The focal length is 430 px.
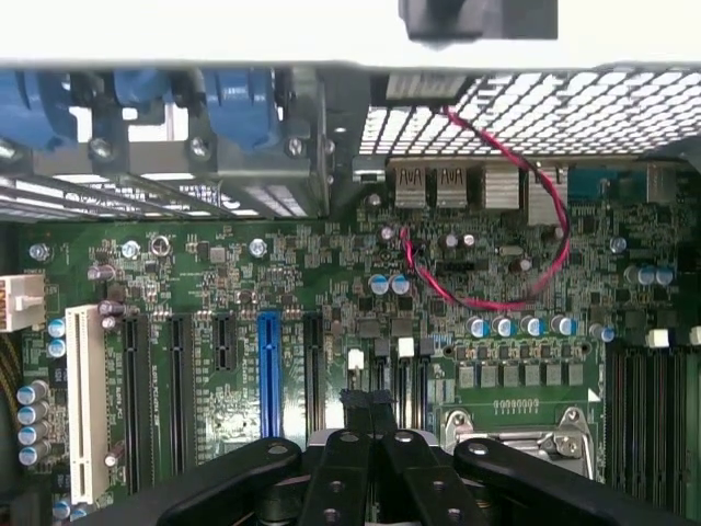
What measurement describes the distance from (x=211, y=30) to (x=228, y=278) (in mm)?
160

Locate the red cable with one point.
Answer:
(563,217)

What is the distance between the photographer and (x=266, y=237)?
0.201m

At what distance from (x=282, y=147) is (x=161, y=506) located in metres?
0.072

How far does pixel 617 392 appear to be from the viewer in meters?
0.207

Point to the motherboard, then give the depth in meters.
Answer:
(220, 275), 0.201 meters

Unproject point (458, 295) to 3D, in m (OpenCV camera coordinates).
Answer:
(0.052, 0.013, 0.205)

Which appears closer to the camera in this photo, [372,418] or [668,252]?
[372,418]

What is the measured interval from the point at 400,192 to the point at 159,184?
0.343 feet

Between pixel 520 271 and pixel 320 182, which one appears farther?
pixel 520 271

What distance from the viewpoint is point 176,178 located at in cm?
10.2

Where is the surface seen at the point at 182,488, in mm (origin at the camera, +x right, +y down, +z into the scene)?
(-32, 42, 81)

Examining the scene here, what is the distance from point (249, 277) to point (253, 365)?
0.041 meters

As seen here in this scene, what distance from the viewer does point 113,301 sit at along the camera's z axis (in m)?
0.193

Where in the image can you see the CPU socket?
(521, 441)

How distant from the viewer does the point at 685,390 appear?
0.208 m

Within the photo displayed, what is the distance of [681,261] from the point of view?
0.208m

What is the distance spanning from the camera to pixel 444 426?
0.204 meters

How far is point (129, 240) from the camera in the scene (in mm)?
199

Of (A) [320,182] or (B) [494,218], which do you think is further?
(B) [494,218]
